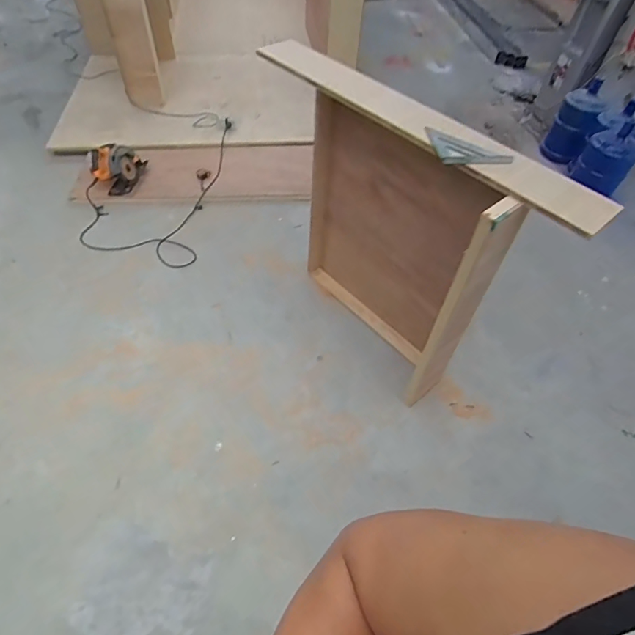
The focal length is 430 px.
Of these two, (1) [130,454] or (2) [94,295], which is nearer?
(1) [130,454]

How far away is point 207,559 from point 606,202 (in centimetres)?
139.5

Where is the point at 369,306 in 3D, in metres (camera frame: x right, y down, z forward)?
(0.224, -0.049, 1.848)

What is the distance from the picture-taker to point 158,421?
1562 millimetres

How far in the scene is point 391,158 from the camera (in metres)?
1.366

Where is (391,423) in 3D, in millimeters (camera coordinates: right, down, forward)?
(279, 401, 1635)

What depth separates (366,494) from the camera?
1.468 metres

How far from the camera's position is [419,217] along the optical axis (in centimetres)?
142.3

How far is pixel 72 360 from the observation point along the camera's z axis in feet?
5.486

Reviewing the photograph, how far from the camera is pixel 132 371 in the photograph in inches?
66.39

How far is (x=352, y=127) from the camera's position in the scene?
140.2cm

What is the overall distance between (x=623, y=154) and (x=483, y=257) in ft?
5.797

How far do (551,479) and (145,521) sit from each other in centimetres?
136.9

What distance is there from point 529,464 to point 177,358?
54.21 inches

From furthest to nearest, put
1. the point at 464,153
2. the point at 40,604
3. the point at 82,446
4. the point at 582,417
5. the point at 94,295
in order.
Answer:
the point at 94,295 → the point at 582,417 → the point at 82,446 → the point at 40,604 → the point at 464,153

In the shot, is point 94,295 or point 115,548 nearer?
point 115,548

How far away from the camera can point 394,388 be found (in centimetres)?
169.5

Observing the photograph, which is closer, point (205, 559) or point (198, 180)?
point (205, 559)

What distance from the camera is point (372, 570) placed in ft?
1.025

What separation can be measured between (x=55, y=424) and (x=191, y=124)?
74.41 inches

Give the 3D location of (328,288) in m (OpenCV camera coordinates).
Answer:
(0.052, -0.133, 1.977)

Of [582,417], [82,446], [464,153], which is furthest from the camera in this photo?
[582,417]

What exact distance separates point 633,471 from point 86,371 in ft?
6.716
